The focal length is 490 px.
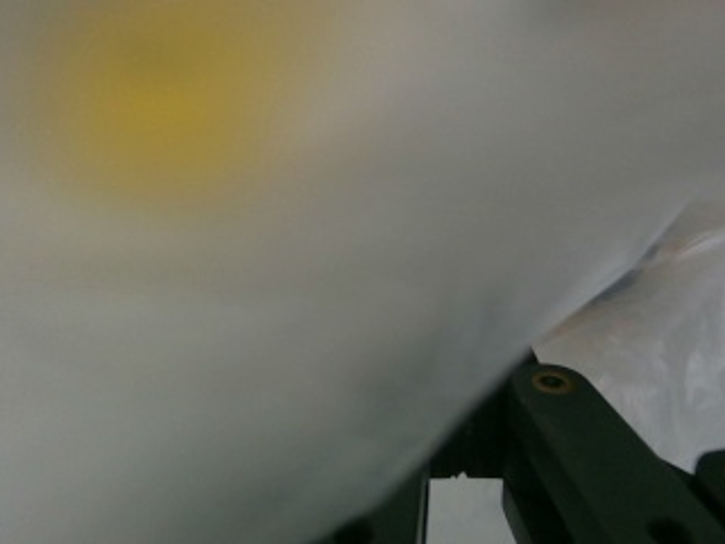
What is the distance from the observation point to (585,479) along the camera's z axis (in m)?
0.05

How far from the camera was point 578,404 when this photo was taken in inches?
2.48

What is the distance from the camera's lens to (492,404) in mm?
76

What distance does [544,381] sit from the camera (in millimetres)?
69

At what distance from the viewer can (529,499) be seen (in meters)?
0.07

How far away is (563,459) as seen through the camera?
0.175ft

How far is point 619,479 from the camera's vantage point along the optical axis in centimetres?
5.0

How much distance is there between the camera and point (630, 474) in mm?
50
